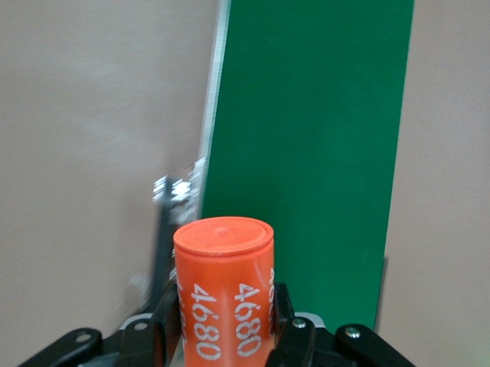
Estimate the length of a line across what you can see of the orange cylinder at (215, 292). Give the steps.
Real size: about 4.3 cm
Edges: (179, 293), (273, 291)
Apparent size = sqrt((273 - 179)^2 + (293 - 291)^2) = 94 px
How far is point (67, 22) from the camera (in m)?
0.231
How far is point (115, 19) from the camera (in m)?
0.240
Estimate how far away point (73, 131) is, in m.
0.233
